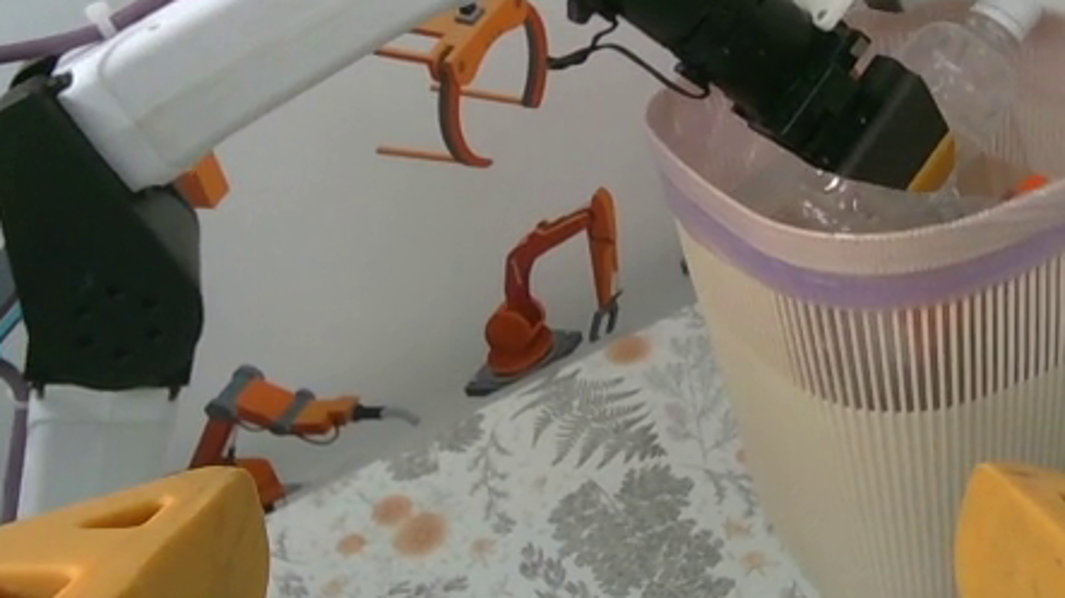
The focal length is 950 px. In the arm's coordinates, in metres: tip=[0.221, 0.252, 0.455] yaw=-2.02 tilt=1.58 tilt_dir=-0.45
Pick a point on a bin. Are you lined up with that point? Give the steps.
Bin: at (900, 361)
Spot straight below the gripper: below the picture
Offset right in the picture ≈ 0.089 m
Offset up in the picture ≈ 0.267 m
Picture right, in the arm's axes = (cos(yaw), sin(yaw)) = (cos(-2.02), sin(-2.02)) = (-0.434, -0.901)
Picture up, in the arm's axes = (-sin(yaw), cos(yaw)) = (0.901, -0.434)
Move = offset right × picture right + offset up × picture up = 0.089 × (-0.434, -0.901) + 0.267 × (0.901, -0.434) = (0.202, -0.196) m
New position = tip + move = (0.221, 0.252) + (0.202, -0.196) = (0.423, 0.056) m
Length of the move = √(0.202² + (-0.196)²) = 0.281 m
Lined up (within 0.02 m)? 0.281 ≥ 0.02, so no
